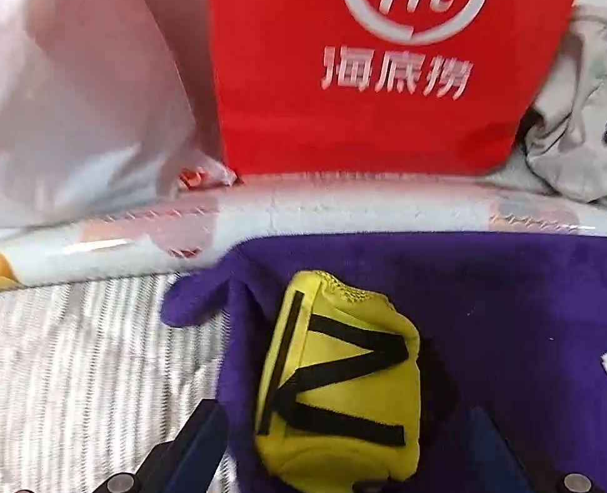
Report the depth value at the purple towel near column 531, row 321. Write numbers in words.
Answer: Eight inches.
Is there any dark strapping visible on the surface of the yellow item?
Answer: Yes, there are dark straps on the yellow item.
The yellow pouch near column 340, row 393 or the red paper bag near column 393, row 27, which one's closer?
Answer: The yellow pouch.
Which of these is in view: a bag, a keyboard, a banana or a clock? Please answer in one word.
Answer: Bag
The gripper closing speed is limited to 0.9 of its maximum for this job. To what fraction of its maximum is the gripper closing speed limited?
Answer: 0.9 of its maximum
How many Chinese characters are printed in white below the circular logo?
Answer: Three characters
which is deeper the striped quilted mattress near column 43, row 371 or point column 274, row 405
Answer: The striped quilted mattress near column 43, row 371.
